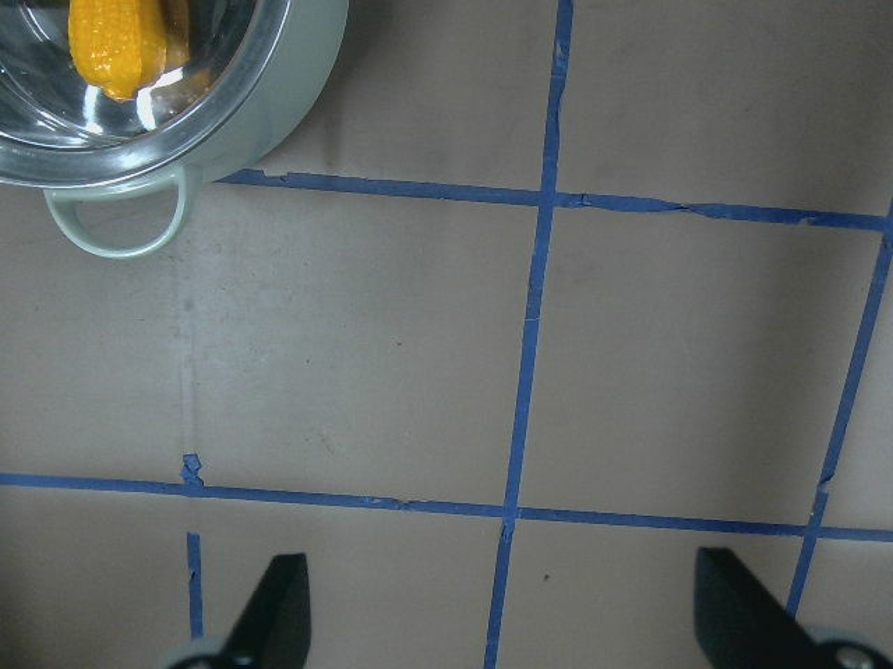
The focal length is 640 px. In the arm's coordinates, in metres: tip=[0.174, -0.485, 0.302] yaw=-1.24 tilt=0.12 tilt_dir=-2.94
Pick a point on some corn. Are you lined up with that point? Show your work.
Corn: pixel (116, 35)
Where the gripper would land: (474, 325)
Gap right in the image ≈ -0.185 m
Gap up in the image ≈ 0.173 m
Image right, in the arm's axes = (cos(yaw), sin(yaw)) = (cos(-1.24), sin(-1.24)) = (0.325, -0.946)
Image up, in the arm's axes = (-sin(yaw), cos(yaw)) = (0.946, 0.325)
Move = gap right × image right + gap up × image up = -0.185 × (0.325, -0.946) + 0.173 × (0.946, 0.325) = (0.104, 0.231) m
New position = tip + move = (0.174, -0.485) + (0.104, 0.231) = (0.278, -0.254) m
Distance to move = √(0.104² + 0.231²) = 0.253 m
Lined up (within 0.02 m)? 0.253 ≥ 0.02, so no
